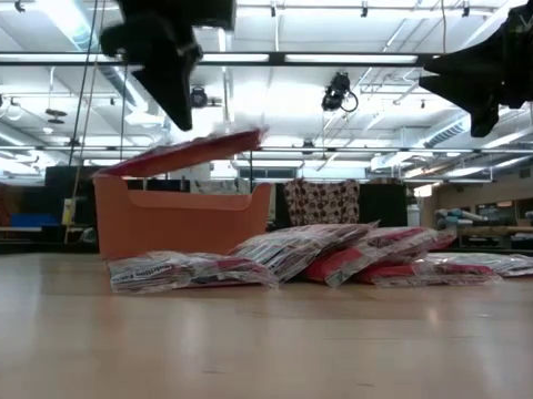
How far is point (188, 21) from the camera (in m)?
0.357
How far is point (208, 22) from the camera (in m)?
0.357
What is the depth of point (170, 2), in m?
0.329
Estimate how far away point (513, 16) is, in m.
0.401
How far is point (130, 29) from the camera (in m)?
0.278
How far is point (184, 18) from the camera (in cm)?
33.9
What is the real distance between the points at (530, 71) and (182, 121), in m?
0.357
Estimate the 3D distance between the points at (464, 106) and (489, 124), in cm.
4.4
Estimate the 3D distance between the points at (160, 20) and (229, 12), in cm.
8.9
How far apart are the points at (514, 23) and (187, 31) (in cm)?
36.2
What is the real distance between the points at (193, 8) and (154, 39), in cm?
8.0
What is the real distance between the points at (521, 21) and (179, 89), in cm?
37.5
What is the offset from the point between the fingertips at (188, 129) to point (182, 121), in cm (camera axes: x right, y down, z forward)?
-0.5, -0.6, -0.9
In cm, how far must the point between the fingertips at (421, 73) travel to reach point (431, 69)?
2.2
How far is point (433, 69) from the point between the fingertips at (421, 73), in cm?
2.3
